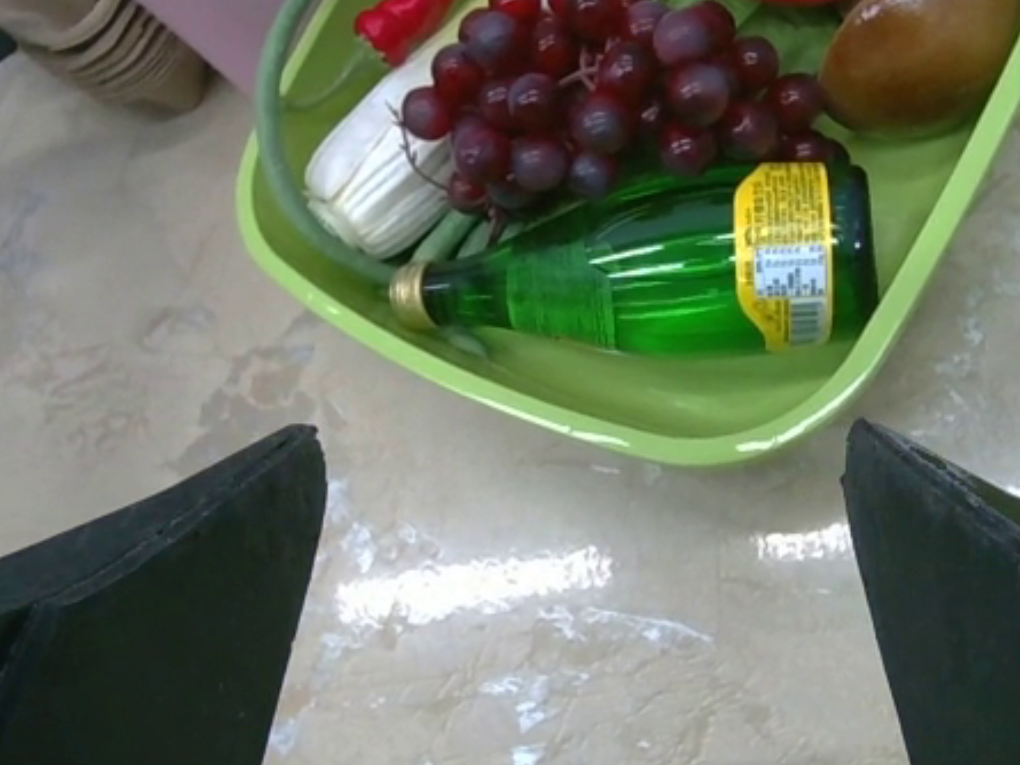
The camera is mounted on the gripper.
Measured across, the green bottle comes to 2.4 inches.
